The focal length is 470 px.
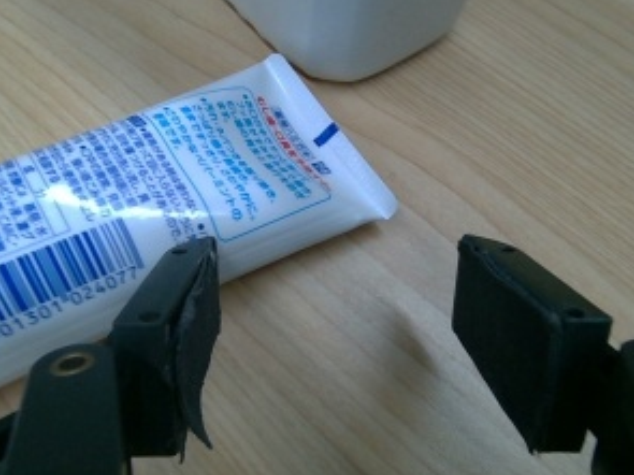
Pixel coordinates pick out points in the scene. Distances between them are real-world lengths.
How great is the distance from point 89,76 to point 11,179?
50mm

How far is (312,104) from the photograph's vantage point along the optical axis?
0.14 m

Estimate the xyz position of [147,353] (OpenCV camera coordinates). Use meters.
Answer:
(-0.023, 0.016, 0.063)

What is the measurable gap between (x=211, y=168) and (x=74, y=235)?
3.6 cm

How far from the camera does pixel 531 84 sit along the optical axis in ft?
0.53

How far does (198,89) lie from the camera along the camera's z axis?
132 millimetres

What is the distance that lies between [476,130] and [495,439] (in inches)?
3.57

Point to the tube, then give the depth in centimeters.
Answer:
(102, 213), 10.6 centimeters

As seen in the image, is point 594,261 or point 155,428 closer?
point 155,428

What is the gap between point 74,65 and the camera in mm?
142

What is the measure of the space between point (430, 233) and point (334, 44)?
60 mm

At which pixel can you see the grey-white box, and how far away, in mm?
(349,16), 124 mm

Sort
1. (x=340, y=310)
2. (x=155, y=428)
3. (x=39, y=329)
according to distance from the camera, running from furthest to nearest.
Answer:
(x=340, y=310) > (x=39, y=329) > (x=155, y=428)

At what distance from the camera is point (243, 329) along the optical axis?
0.12 meters

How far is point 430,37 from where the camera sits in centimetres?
15.4

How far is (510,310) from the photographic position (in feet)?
0.25

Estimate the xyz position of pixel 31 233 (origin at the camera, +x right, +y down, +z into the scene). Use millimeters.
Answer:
(-64, -1, 101)

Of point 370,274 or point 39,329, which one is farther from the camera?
point 370,274

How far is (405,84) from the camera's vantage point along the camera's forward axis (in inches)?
6.08
